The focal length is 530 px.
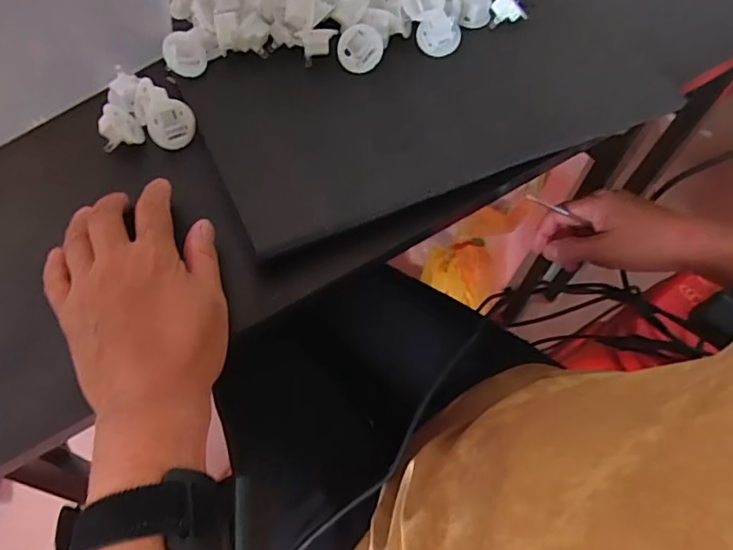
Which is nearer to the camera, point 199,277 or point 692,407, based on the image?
point 692,407

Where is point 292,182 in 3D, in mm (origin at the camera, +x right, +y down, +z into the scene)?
(-50, -62, 356)

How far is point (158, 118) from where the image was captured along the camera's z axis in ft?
1.21

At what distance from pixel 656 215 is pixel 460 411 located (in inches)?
8.56

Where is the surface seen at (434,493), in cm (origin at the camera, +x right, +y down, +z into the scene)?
(4.0, 13.2, 32.1)

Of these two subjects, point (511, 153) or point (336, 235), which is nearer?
point (336, 235)

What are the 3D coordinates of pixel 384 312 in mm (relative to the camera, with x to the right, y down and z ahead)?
(17, 39, 548)

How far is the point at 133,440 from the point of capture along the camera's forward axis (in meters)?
0.22

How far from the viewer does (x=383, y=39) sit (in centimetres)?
41.5

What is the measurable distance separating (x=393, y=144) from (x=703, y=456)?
0.818 ft

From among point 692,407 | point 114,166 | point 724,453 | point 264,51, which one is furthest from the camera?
point 264,51

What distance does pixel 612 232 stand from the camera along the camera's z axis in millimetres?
454

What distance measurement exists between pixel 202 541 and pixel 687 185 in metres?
1.57

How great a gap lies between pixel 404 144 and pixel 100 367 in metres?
0.24

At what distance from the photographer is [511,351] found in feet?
1.73

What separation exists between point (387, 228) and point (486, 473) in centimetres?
15.9

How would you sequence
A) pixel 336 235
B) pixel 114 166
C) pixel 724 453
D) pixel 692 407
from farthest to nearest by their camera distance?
pixel 114 166, pixel 336 235, pixel 692 407, pixel 724 453

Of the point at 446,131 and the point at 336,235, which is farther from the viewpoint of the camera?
the point at 446,131

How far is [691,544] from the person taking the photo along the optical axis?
0.17 m

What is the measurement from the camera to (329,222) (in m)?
0.34

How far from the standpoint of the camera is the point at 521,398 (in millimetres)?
365

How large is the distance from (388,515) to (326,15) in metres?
0.37

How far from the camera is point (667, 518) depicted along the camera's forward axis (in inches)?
7.17
